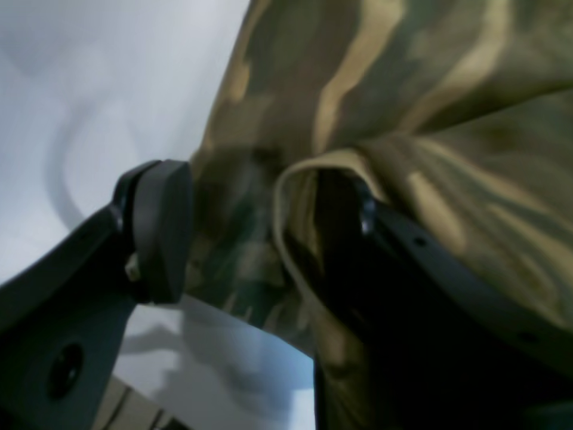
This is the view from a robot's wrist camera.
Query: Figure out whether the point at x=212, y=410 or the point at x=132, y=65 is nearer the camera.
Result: I'd say the point at x=132, y=65.
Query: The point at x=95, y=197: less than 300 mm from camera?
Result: Yes
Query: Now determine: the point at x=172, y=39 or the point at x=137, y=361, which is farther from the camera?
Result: My answer is the point at x=137, y=361.
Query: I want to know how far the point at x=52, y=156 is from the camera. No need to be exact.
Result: Estimated at 180 mm.
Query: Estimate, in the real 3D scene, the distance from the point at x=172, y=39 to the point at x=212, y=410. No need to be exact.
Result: Straight line: 218 mm.
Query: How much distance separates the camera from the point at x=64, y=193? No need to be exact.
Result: About 185 mm from the camera.
